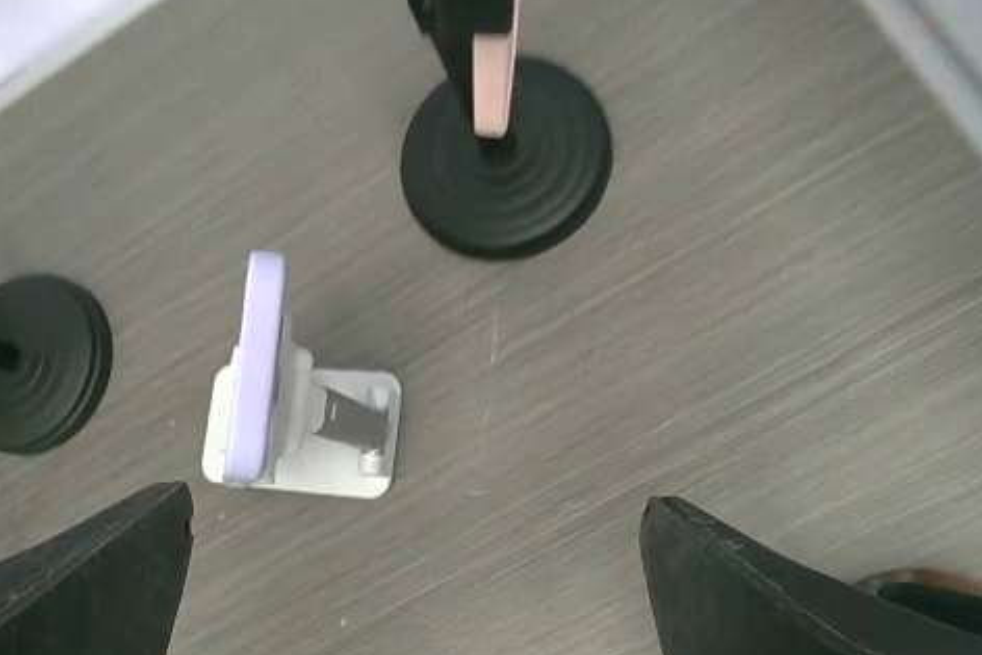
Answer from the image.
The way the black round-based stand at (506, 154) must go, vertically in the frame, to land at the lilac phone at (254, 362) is down.
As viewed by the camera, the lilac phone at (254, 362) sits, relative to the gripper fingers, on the left.
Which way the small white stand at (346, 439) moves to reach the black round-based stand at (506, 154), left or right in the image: right.
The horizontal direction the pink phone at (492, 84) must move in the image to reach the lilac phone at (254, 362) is left.
